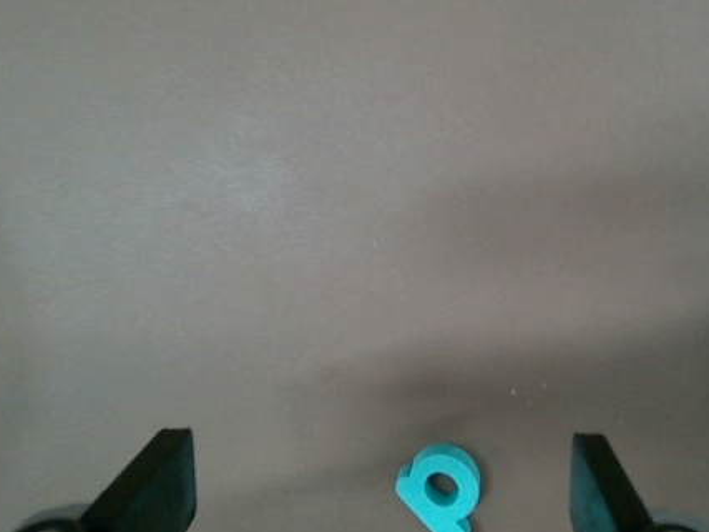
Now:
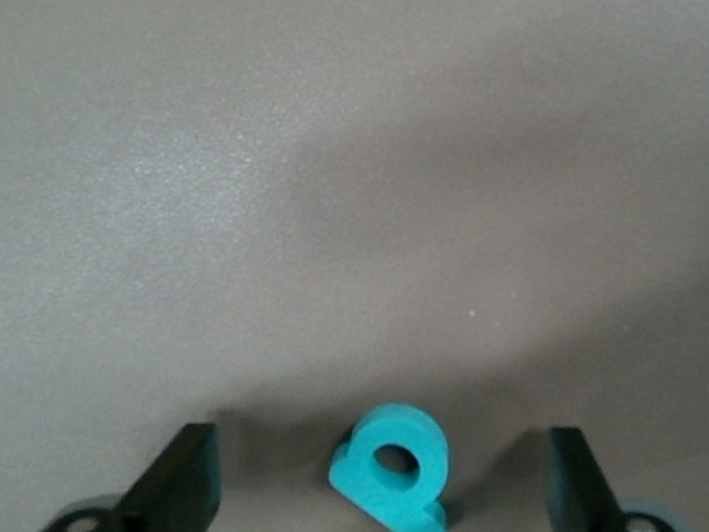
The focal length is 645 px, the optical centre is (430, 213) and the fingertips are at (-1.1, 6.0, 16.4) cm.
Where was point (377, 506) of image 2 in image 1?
[425, 513]
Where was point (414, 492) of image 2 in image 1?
[452, 508]
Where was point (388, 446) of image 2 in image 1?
[439, 473]
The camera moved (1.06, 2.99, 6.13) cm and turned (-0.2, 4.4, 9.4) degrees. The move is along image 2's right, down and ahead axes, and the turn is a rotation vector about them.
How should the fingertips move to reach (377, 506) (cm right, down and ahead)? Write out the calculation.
Match in image 1: (425, 513)
Lens distortion: small
Corrected for the turn = (425, 513) rotated by (0.2, -4.4, -9.4) degrees = (425, 511)
Shift in x = 425 - 377 = 48 px
Pixels from centre = 425 - 430 = -5 px
Depth = (focal length × move right - pixels from centre × move ahead) / shift = (645 × 1.06 - (-5) × 6.13) / 48 = (683.7 - (-30.65)) / 48 = 714.35 / 48 = 14.9 cm
Right of the camera = (x - centre x) × depth / focal length = (377 - 430) × 14.9 / 645 = -1.2 cm
Down from the camera = (y - centre y) × depth / focal length = (506 - 213) × 14.9 / 645 = 6.8 cm
From the fingertips = (right, down, depth) - fingertips = (-1.2, 6.8, 14.9) - (-1.1, 6.0, 16.4) = (-0.1, 0.8, -1.5) cm
Between the fingers? yes
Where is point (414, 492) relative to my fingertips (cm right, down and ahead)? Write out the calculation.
Match in image 1: (452, 508)
Lens distortion: small
Corrected for the turn = (452, 508) rotated by (0.2, -4.4, -9.4) degrees = (450, 501)
Shift in x = 450 - 414 = 36 px
Pixels from centre = 450 - 430 = 20 px
Depth = (focal length × move right - pixels from centre × move ahead) / shift = (645 × 1.06 - 20 × 6.13) / 36 = (683.7 - 122.6) / 36 = 561.1 / 36 = 15.6 cm
Right of the camera = (x - centre x) × depth / focal length = (414 - 430) × 15.6 / 645 = -0.4 cm
Down from the camera = (y - centre y) × depth / focal length = (492 - 213) × 15.6 / 645 = 6.7 cm
From the fingertips = (right, down, depth) - fingertips = (-0.4, 6.7, 15.6) - (-1.1, 6.0, 16.4) = (0.7, 0.7, -0.8) cm
Between the fingers? yes
